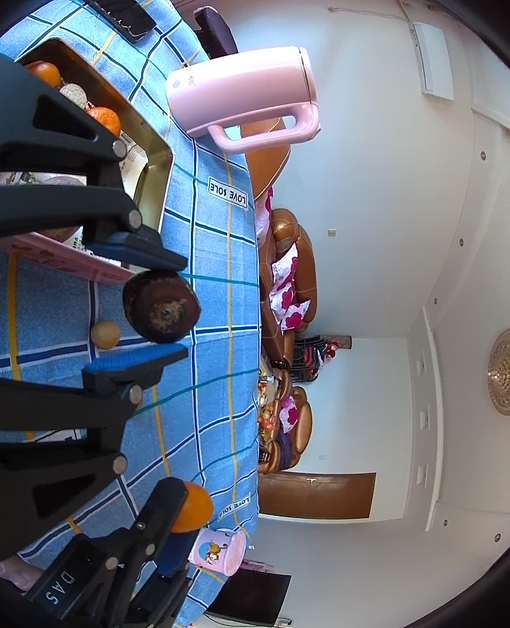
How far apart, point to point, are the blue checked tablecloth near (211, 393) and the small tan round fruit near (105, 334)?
21.9 cm
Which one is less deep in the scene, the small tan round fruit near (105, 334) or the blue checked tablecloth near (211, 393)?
the small tan round fruit
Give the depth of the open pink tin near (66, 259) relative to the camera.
12.2 cm
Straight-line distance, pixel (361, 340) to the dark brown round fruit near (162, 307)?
482.4 cm
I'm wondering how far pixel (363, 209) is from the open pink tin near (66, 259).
276.0 cm
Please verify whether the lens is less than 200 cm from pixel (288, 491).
no
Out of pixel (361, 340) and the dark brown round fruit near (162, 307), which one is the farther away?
pixel (361, 340)
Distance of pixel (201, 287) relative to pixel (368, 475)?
439.6 cm
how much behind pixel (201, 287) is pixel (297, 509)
254.8 cm
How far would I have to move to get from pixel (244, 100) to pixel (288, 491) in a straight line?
451.0 cm
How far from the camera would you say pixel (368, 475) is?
286.6 cm
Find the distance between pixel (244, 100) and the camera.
24.7 cm
